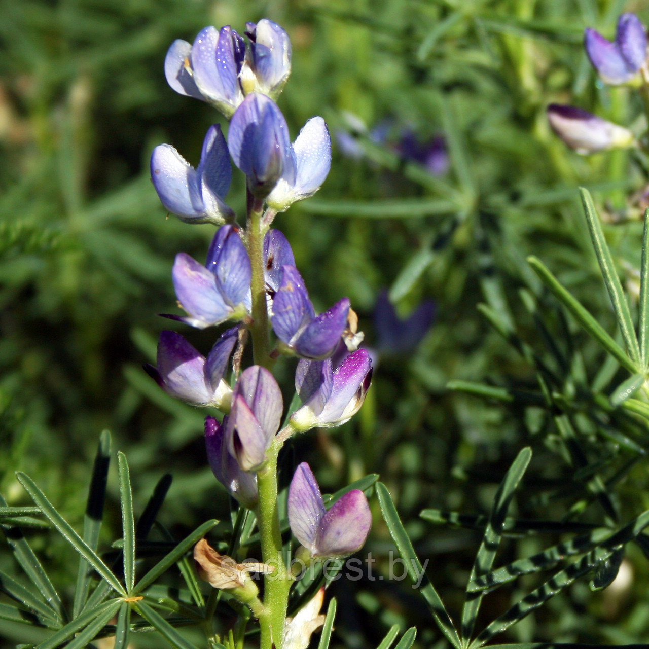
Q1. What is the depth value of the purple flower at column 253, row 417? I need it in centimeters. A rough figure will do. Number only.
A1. 13

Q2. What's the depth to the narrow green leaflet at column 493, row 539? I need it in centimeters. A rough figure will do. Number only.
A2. 15

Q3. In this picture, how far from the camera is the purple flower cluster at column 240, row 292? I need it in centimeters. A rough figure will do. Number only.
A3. 14

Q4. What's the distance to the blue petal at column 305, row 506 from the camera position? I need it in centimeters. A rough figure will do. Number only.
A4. 14

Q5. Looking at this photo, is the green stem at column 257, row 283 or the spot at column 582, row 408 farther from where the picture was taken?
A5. spot at column 582, row 408

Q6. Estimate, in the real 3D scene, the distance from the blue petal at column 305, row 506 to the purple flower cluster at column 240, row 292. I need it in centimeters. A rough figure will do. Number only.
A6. 3

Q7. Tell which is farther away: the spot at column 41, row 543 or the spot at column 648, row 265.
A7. spot at column 41, row 543

